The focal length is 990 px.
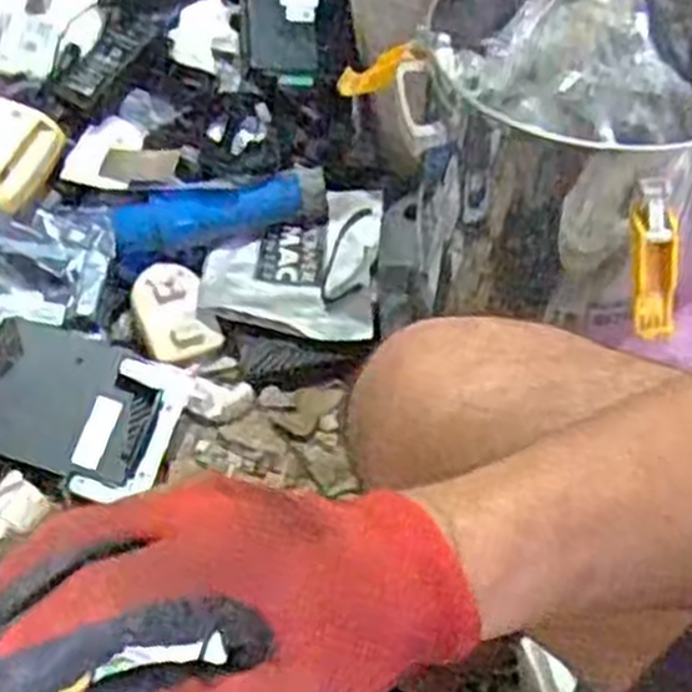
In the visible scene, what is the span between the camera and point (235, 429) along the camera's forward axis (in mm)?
1045

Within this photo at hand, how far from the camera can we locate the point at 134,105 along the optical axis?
3.824ft

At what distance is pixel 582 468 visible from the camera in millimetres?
345

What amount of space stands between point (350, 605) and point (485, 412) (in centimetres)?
15.8

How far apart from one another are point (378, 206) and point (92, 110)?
0.349 metres

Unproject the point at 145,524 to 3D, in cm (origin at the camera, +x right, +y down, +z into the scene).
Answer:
(-5.9, 5.3, 28.9)

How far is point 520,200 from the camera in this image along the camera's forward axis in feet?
3.763

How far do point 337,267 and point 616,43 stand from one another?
1.316 ft

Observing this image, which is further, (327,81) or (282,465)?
(327,81)

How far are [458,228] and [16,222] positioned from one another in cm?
49.6

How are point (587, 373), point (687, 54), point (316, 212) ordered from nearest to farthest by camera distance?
point (587, 373), point (687, 54), point (316, 212)

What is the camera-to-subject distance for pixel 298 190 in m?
1.125

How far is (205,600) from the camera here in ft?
0.891

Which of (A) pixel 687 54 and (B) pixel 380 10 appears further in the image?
(B) pixel 380 10

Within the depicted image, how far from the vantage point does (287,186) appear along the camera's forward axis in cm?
112.3

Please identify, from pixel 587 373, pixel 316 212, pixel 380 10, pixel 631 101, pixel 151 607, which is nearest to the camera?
pixel 151 607

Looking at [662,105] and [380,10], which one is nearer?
[662,105]

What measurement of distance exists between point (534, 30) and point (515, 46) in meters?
0.020

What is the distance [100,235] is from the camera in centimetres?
109.9

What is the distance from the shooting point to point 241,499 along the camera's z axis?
0.295 metres

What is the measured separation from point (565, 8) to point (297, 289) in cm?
40.7

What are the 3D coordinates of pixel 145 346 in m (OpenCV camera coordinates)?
(-0.220, 0.000, 1.080)

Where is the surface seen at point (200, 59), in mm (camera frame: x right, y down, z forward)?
(-172, -336, 1183)
